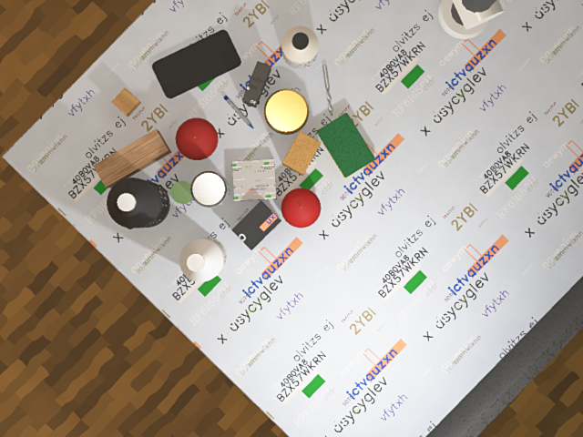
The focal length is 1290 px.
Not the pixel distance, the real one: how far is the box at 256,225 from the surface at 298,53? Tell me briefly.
~0.33 metres
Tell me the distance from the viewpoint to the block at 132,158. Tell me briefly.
2.39 metres from the camera.
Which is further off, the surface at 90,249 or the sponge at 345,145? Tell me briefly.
Looks like the surface at 90,249.
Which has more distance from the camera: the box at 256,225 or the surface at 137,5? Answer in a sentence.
That would be the surface at 137,5.
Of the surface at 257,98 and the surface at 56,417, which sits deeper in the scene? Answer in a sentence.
The surface at 56,417 is more distant.
